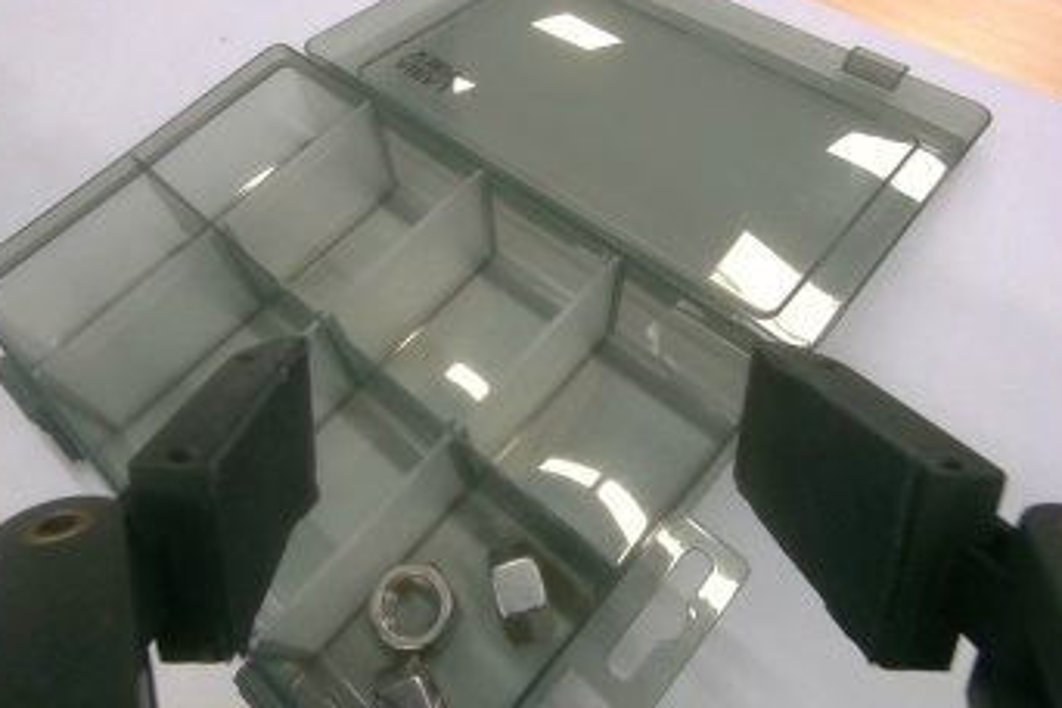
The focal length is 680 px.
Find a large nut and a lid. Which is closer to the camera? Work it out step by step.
Large nut: pixel (517, 576), depth ≈ 15.7 cm
Lid: pixel (746, 147), depth ≈ 24.0 cm
Depths: 15.7 < 24.0
Closer to the camera: large nut
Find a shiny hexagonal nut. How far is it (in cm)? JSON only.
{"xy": [399, 675], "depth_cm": 15.7}
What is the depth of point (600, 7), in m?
0.285
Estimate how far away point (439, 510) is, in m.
0.182
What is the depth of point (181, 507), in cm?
6.6
